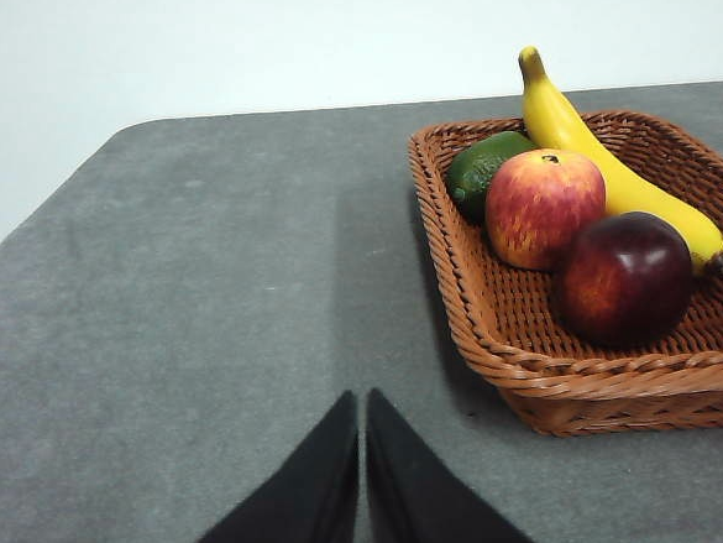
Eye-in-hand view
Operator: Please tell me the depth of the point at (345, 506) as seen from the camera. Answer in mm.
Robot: The point at (345, 506) sits about 97 mm away.
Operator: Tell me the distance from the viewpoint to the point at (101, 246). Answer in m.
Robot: Around 0.432 m.
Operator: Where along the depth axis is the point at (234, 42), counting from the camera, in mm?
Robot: Maybe 654 mm.
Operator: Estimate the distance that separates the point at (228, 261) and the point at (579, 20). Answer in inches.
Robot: It's about 20.6 in.
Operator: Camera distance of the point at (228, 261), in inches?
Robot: It's roughly 15.9 in from the lens.
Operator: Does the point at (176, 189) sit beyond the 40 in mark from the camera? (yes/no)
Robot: no
